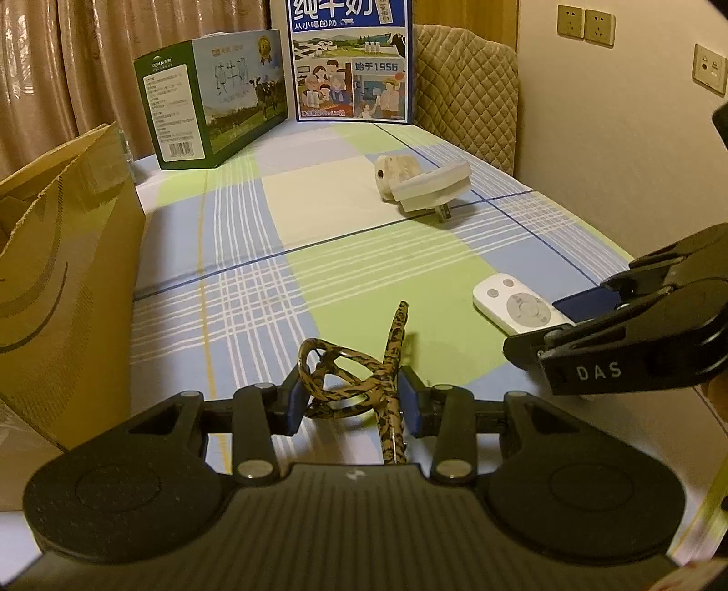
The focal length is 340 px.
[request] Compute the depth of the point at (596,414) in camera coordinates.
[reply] 6.2 inches.
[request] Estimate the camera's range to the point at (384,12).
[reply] 16.8 inches.
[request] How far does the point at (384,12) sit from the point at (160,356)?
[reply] 23.0 inches.
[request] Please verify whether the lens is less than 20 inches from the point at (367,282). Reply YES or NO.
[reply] YES.
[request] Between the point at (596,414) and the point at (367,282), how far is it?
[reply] 7.3 inches.
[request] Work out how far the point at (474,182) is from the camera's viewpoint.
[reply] 15.1 inches.
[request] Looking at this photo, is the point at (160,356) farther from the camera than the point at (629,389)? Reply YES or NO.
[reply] YES.
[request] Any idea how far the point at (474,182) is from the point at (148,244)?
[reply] 15.1 inches.
